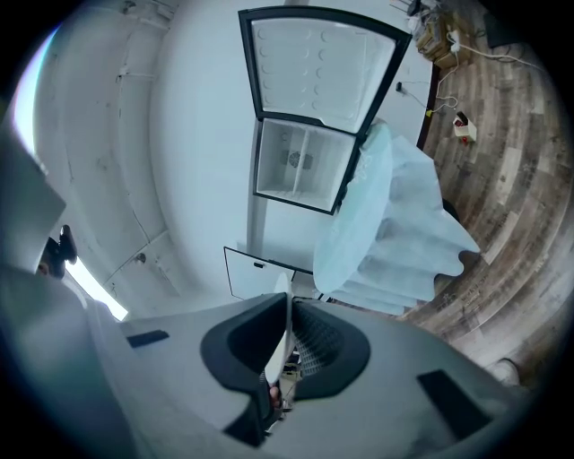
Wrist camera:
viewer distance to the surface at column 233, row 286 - 6.2 feet.
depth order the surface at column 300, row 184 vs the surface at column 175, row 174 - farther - The surface at column 175, row 174.
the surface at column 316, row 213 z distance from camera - 4.2 feet.
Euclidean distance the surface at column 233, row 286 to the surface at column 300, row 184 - 6.0 feet.
